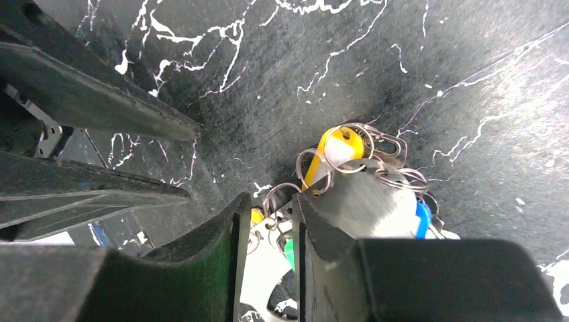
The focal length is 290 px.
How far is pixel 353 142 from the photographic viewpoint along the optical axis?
137 millimetres

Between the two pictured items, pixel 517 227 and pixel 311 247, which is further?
pixel 517 227

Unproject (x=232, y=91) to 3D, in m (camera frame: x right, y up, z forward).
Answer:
(-0.030, 0.042, 0.167)

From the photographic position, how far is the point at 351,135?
0.450ft

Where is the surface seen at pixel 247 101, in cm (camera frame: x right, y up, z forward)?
(-2.1, 3.5, 16.4)

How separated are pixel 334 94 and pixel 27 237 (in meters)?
0.16

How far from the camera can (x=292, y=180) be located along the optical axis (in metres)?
0.16

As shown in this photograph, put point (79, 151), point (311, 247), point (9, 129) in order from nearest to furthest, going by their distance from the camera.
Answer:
point (311, 247), point (9, 129), point (79, 151)

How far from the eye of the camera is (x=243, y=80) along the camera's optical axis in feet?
0.53

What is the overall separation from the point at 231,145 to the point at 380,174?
9.1 cm

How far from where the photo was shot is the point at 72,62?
11.2 cm

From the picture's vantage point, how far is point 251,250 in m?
0.19

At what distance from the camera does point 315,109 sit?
14.7 centimetres

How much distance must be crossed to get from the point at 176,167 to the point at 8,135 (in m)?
0.09

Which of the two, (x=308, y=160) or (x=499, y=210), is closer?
(x=499, y=210)

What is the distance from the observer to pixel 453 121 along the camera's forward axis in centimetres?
12.0

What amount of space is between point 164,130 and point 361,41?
10.4 centimetres

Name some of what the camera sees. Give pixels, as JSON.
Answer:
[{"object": "whitish keyring", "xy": [269, 267]}]
